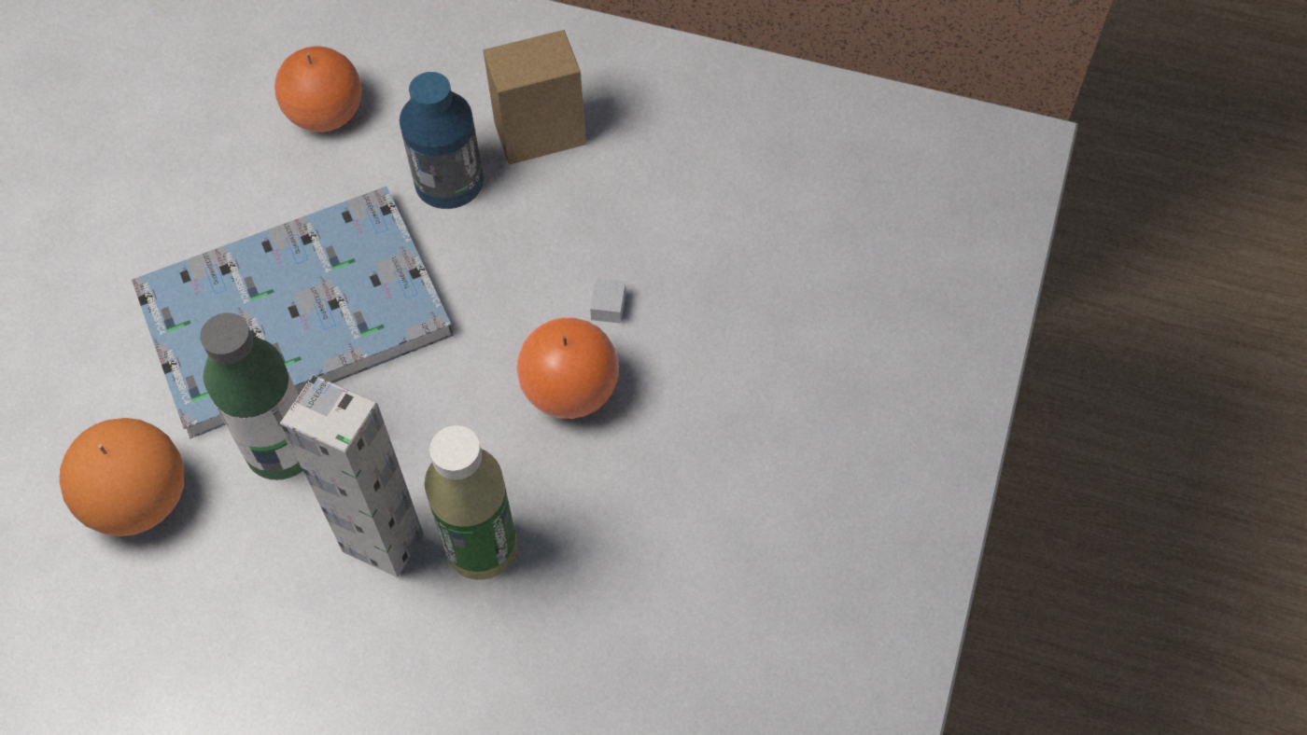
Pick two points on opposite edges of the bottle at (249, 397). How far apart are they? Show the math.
Real size ≈ 5.0 cm
Opposite edges: (219, 413), (290, 378)
Size in pixels = √((290 - 219)² + (413 - 378)²) = 79 px
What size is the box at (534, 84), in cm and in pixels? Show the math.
Real size ≈ 9.5 cm
Opposite edges: (523, 40), (551, 153)
Size in pixels = √((551 - 523)² + (153 - 40)²) = 116 px
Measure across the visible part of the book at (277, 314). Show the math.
Real size ≈ 20.2 cm
Opposite edges: (159, 359), (421, 261)
Size in pixels = √((421 - 159)² + (359 - 261)²) = 280 px
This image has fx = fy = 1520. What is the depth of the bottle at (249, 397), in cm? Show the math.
Depth = focal length × real size / size in pixels = 1520 × 5.0 / 79 = 96.2 cm
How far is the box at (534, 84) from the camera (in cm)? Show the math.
Depth = focal length × real size / size in pixels = 1520 × 9.5 / 116 = 124.5 cm
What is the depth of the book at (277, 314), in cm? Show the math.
Depth = focal length × real size / size in pixels = 1520 × 20.2 / 280 = 109.7 cm
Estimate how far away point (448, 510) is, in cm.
93.8
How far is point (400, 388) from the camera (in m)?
1.105
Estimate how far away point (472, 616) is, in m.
1.020
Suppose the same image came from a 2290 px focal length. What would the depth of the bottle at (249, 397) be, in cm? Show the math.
Depth = focal length × real size / size in pixels = 2290 × 5.0 / 79 = 144.9 cm
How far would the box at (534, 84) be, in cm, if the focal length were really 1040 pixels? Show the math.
Depth = focal length × real size / size in pixels = 1040 × 9.5 / 116 = 85.2 cm
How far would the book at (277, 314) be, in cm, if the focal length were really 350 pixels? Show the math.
Depth = focal length × real size / size in pixels = 350 × 20.2 / 280 = 25.2 cm
